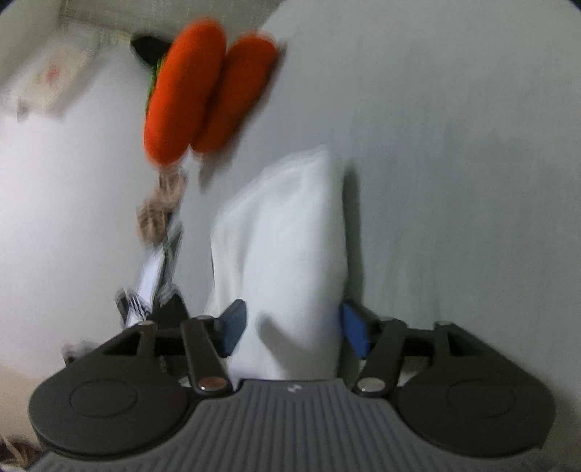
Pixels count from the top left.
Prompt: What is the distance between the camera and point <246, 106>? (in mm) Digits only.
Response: 449

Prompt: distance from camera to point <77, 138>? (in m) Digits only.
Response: 1.346

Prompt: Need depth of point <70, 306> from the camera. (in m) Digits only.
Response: 1.212

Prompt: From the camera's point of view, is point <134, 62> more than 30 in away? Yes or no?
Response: Yes

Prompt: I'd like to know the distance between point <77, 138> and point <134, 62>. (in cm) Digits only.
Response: 91.5

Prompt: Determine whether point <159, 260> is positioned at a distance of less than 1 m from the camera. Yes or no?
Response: Yes

